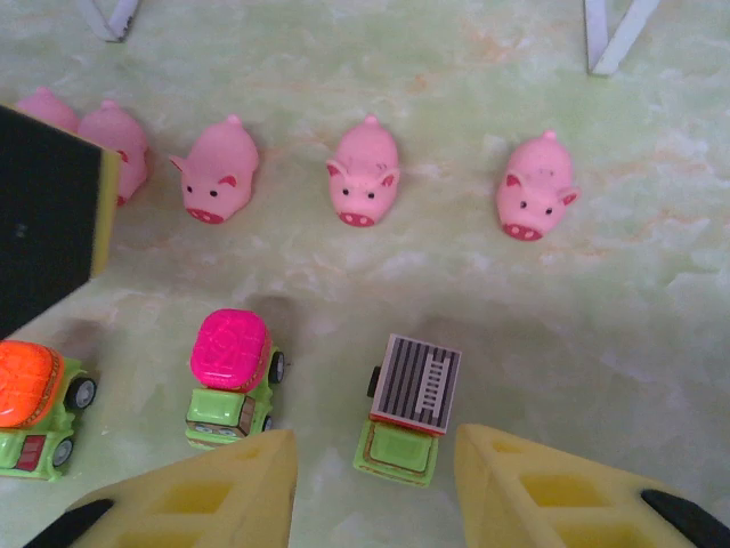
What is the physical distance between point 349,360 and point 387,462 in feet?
0.160

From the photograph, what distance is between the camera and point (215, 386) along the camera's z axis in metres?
0.158

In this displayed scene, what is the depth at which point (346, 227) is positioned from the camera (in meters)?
0.214

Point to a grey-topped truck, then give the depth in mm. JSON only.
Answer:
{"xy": [413, 400], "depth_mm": 149}

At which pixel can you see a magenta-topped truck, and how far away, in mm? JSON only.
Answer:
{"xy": [234, 377], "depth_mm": 155}

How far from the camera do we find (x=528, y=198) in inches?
7.53

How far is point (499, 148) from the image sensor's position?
0.230 m

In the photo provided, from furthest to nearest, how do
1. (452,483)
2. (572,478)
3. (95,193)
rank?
(452,483) > (95,193) > (572,478)

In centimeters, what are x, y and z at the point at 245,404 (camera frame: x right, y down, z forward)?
(-4.4, 4.6, 15.9)

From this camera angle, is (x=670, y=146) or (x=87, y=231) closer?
(x=87, y=231)

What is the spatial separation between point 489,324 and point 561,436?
5.3 centimetres

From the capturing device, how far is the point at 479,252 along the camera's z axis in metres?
0.208

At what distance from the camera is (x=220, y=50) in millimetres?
256

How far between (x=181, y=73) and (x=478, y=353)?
8.69 inches

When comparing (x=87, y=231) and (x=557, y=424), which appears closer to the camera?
(x=87, y=231)

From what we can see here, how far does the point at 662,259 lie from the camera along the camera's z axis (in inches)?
8.13

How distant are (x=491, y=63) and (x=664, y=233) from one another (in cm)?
13.0

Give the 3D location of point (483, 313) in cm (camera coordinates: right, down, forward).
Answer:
(5.1, 1.7, 19.8)

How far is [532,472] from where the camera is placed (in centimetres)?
6.9
